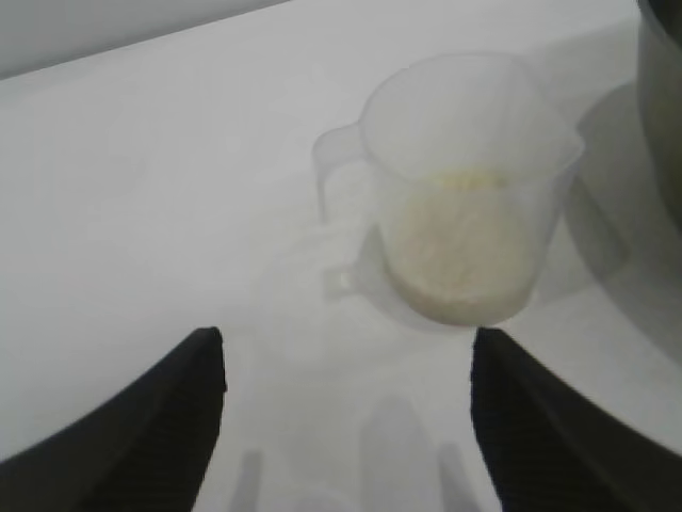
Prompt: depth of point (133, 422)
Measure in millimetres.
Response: Somewhere near 82 millimetres.

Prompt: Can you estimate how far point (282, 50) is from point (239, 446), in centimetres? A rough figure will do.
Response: They're about 26 centimetres apart.

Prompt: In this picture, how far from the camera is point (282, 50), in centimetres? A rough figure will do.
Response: Roughly 36 centimetres.

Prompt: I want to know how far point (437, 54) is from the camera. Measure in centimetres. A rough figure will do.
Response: Roughly 34 centimetres.

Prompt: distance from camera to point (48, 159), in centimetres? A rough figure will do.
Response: Roughly 31 centimetres from the viewpoint.

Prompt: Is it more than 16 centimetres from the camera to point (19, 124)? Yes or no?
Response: Yes.

